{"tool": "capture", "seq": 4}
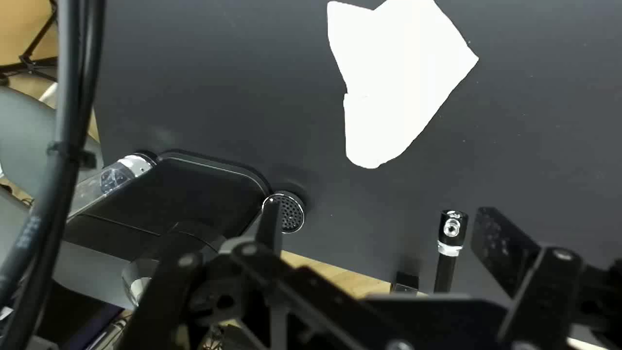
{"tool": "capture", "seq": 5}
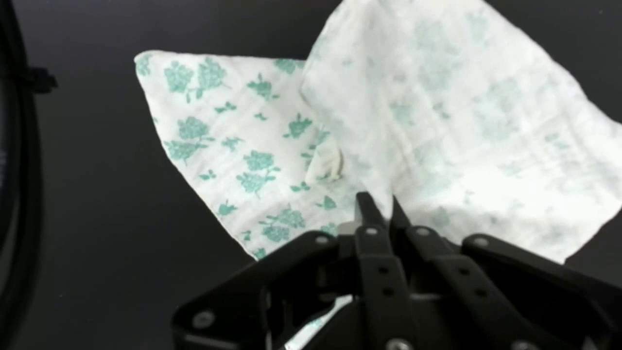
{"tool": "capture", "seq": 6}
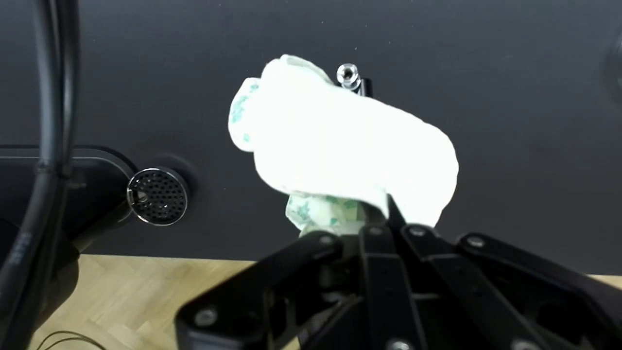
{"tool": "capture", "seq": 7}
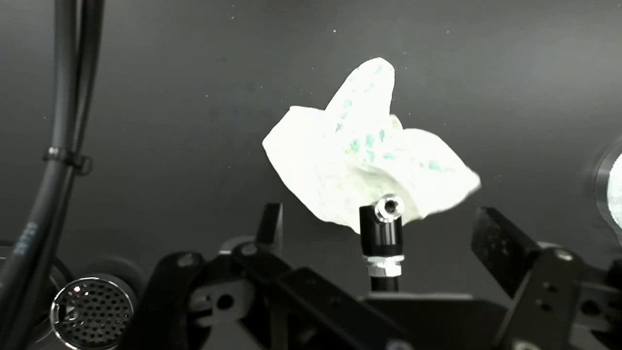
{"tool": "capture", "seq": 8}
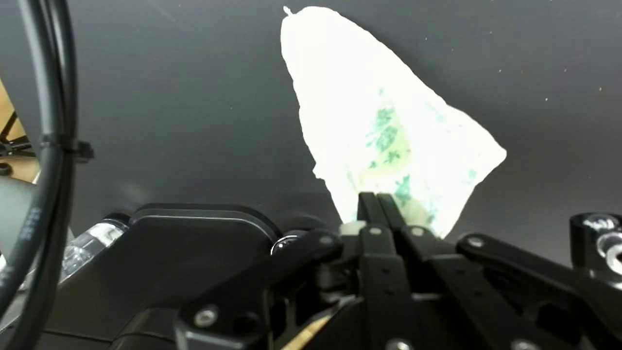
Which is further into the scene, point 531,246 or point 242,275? Point 531,246
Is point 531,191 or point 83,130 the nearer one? Point 531,191
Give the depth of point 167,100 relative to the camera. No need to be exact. Approx. 48 centimeters
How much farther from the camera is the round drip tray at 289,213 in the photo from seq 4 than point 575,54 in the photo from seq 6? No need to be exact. 22 centimeters
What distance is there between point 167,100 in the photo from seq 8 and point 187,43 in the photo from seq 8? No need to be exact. Approx. 9 centimeters
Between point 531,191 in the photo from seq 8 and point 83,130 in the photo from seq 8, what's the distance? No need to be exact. Approx. 62 centimeters
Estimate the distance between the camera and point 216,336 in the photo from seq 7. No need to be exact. Approx. 46 centimeters
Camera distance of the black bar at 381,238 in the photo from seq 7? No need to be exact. Approx. 25 centimeters
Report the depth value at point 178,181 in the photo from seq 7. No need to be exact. Approx. 43 centimeters
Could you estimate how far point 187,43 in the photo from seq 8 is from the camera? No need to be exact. Approx. 44 centimeters
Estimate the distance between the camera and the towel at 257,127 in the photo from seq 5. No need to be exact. Approx. 17 centimeters
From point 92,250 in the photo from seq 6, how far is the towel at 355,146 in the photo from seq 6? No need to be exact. Approx. 59 centimeters
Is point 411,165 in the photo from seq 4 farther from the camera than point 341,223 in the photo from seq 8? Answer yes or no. Yes
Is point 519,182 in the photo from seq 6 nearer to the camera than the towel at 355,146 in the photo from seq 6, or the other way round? The towel at 355,146 in the photo from seq 6
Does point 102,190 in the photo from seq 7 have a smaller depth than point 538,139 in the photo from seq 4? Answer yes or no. Yes
